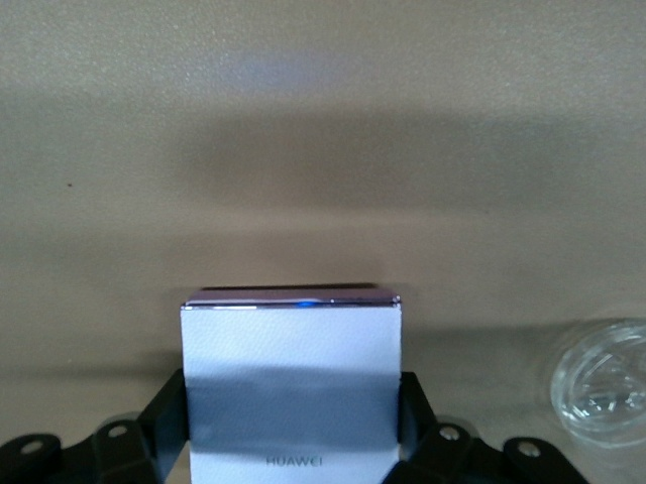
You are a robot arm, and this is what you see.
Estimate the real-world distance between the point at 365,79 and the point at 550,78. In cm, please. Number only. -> 6
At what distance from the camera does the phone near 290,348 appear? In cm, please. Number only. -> 13
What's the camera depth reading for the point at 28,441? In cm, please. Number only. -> 10
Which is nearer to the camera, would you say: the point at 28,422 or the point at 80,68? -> point at 80,68
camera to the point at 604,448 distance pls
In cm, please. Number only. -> 18
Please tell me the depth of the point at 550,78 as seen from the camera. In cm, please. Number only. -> 13
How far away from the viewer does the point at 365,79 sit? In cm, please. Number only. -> 12
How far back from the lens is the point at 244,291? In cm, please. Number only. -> 14
